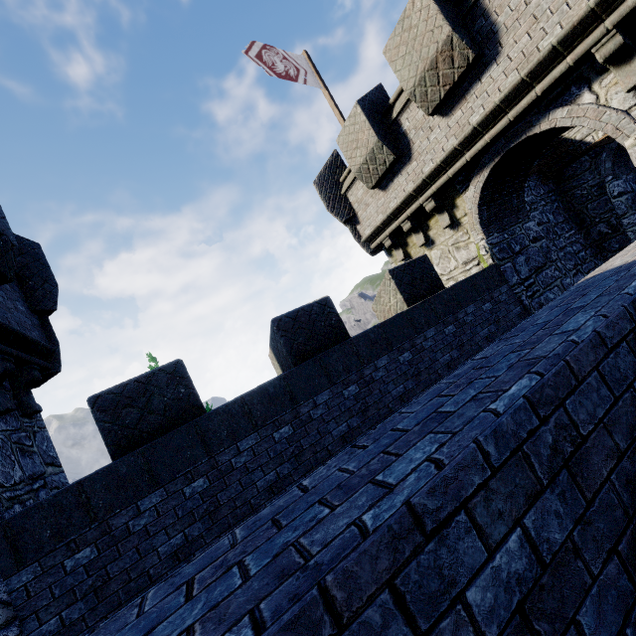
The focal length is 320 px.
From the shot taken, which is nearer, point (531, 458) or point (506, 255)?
point (531, 458)

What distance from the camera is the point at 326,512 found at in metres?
1.54

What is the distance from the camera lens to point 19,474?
471 centimetres

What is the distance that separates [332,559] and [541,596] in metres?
1.05

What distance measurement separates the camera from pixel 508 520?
1500mm

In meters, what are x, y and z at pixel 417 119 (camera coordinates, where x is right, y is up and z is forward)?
(2.38, 4.72, 7.57)

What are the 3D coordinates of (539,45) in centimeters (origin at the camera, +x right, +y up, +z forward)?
(369, 456, 531)

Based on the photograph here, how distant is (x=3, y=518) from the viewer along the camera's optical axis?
3633 mm

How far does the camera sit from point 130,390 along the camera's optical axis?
4754 mm

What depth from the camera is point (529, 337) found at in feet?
8.83

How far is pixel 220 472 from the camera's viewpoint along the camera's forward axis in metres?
4.32

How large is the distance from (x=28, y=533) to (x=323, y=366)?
4051mm

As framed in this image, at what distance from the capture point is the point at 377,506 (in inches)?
54.1

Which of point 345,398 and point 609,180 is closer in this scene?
point 345,398

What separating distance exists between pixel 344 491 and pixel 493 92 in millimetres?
7584

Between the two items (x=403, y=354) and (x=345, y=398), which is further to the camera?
(x=403, y=354)

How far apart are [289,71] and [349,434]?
442 inches

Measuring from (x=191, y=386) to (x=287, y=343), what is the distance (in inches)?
69.7

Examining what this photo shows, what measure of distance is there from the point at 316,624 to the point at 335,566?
0.57ft

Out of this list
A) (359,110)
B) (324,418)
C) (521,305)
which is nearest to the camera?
(324,418)

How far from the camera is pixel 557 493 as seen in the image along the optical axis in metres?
1.65

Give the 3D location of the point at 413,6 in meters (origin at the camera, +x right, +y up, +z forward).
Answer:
(1.87, 6.07, 6.20)

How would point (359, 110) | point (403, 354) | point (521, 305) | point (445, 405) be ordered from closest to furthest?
point (445, 405)
point (403, 354)
point (521, 305)
point (359, 110)
